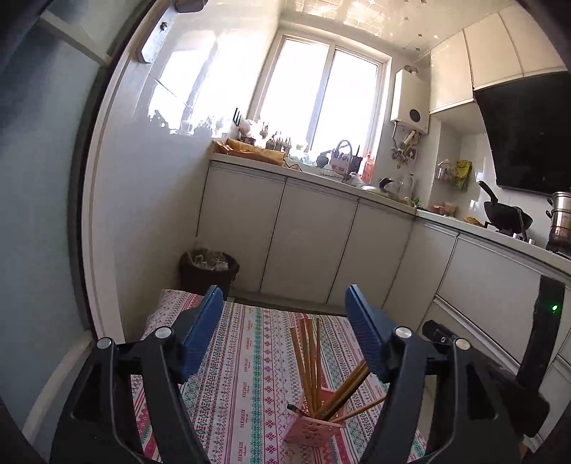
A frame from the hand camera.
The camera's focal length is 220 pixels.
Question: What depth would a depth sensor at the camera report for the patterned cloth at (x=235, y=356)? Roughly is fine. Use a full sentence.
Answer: The photo places the patterned cloth at (x=235, y=356) at a depth of 42 centimeters.

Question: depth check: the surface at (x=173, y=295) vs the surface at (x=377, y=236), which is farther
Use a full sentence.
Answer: Of the surface at (x=173, y=295) and the surface at (x=377, y=236), the camera is farther from the surface at (x=377, y=236).

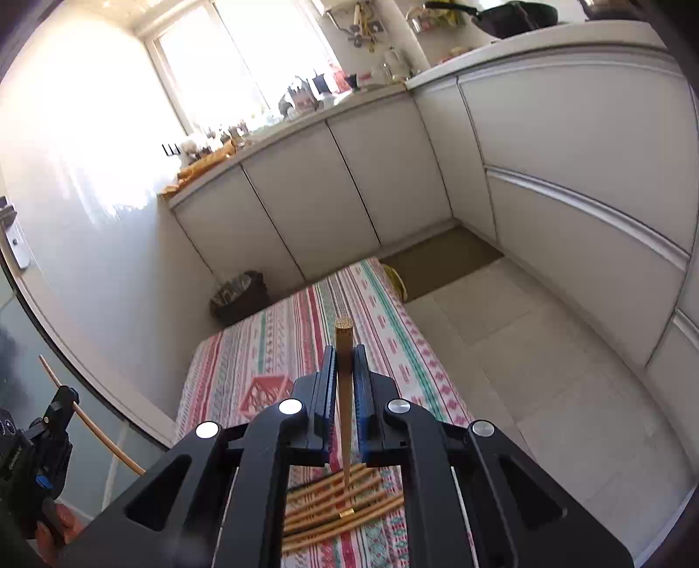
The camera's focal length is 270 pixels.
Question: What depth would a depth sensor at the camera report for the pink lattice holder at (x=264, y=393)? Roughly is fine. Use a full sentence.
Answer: The photo places the pink lattice holder at (x=264, y=393) at a depth of 38 centimeters.

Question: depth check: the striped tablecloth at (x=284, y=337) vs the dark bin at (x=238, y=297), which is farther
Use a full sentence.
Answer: Of the striped tablecloth at (x=284, y=337) and the dark bin at (x=238, y=297), the camera is farther from the dark bin.

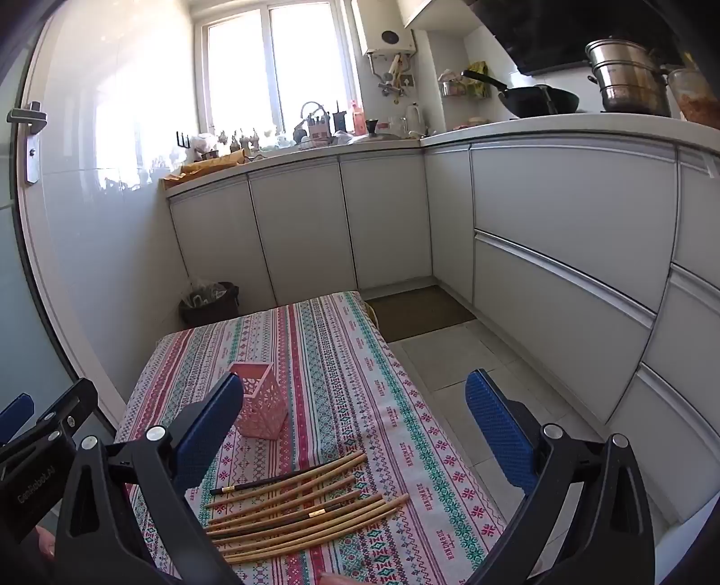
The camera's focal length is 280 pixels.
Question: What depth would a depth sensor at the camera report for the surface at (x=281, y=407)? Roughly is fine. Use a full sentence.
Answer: The photo places the surface at (x=281, y=407) at a depth of 40 centimeters.

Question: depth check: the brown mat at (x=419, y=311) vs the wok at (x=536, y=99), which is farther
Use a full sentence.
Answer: Of the brown mat at (x=419, y=311) and the wok at (x=536, y=99), the camera is farther from the brown mat.

